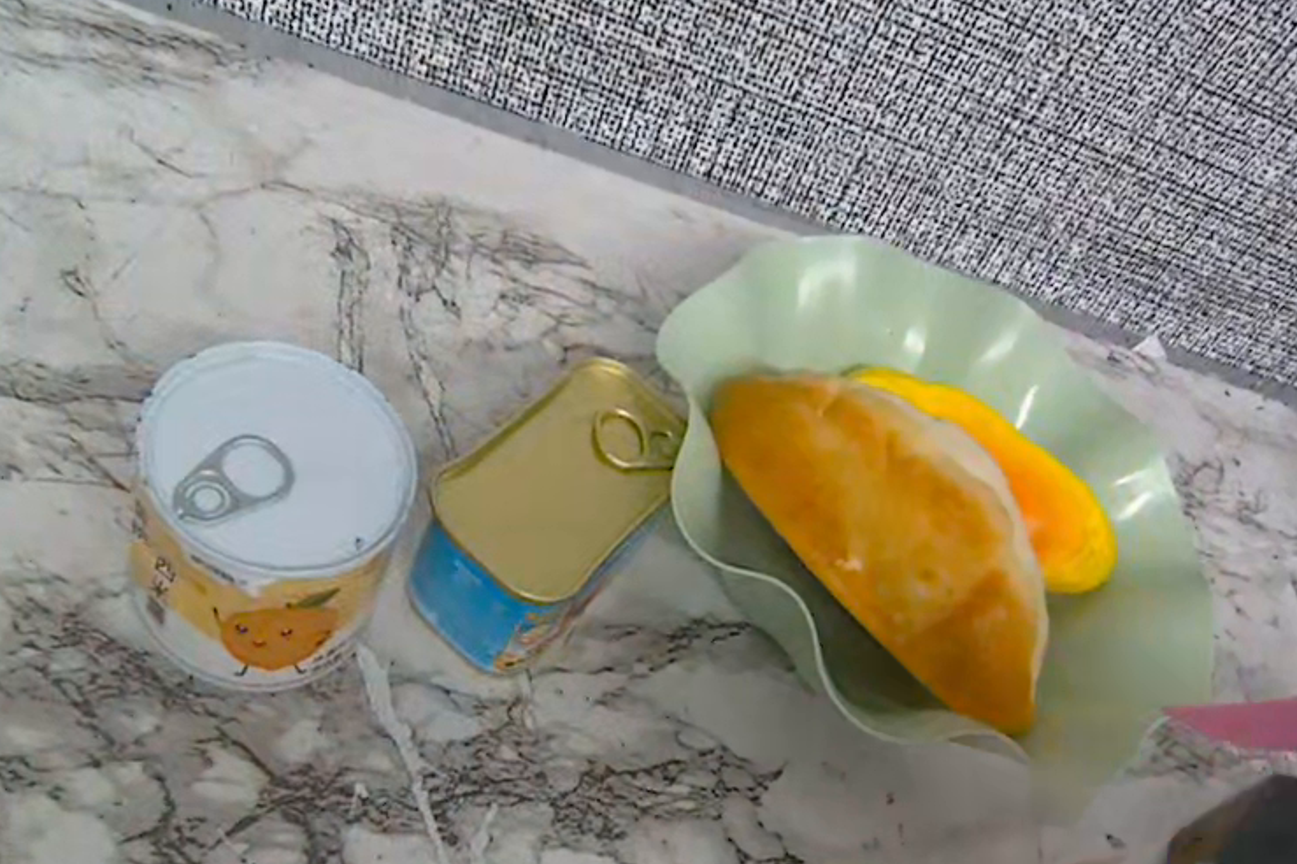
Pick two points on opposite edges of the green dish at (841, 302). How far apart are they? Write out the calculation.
Real span ~ 21.8 cm
Opposite edges: (717, 278), (1146, 732)
Span in pixels = sqrt((1146 - 717)**2 + (732 - 278)**2) = 625 px
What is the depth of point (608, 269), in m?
0.496
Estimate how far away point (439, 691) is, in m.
0.359
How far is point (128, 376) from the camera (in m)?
0.372
